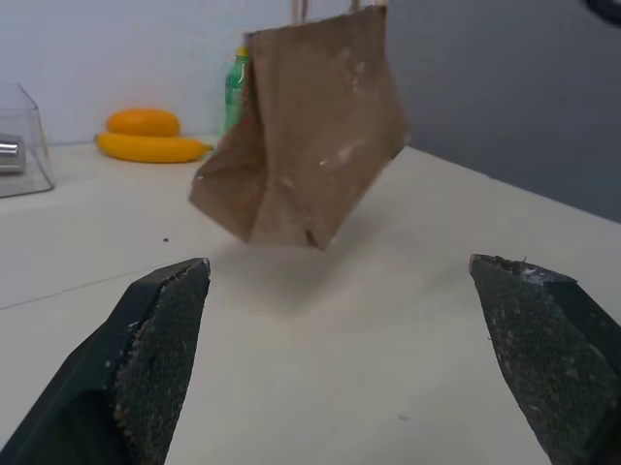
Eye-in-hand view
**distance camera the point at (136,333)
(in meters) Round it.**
0.06 m.

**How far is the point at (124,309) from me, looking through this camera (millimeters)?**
69 mm.

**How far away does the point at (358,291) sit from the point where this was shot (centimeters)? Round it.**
34 cm.

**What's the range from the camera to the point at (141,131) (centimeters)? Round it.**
62 cm.

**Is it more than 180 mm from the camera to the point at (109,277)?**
Yep.

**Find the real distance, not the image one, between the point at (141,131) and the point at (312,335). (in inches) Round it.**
20 in.

